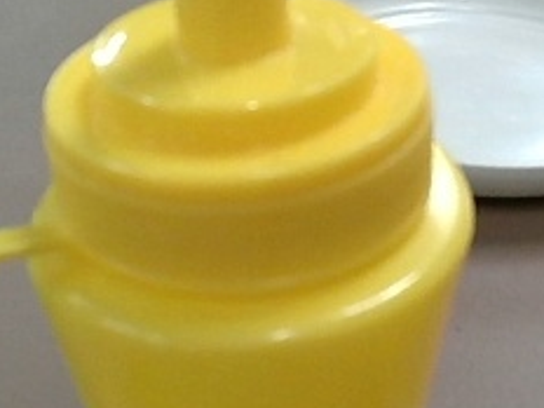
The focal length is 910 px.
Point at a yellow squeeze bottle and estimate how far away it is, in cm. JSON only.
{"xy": [254, 221], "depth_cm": 7.3}
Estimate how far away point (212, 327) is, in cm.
7.5
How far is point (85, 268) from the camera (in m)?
0.08
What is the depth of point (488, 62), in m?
0.42
